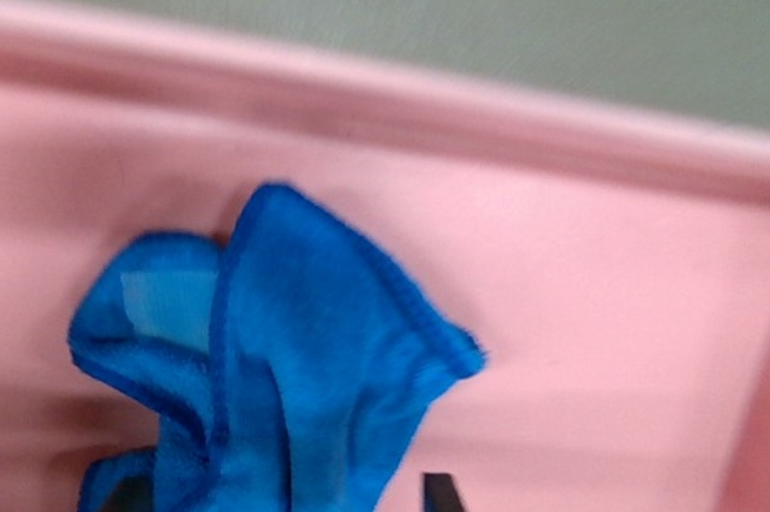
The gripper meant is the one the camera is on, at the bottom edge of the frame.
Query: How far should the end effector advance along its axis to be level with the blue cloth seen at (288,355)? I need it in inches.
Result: Around 1.4 inches to go.
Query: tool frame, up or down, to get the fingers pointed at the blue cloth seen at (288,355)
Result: The gripper should go up.
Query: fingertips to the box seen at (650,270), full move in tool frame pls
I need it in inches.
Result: Shift 4.9 inches right, 2.0 inches up and 2.6 inches forward.
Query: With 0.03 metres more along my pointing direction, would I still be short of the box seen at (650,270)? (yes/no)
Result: Yes
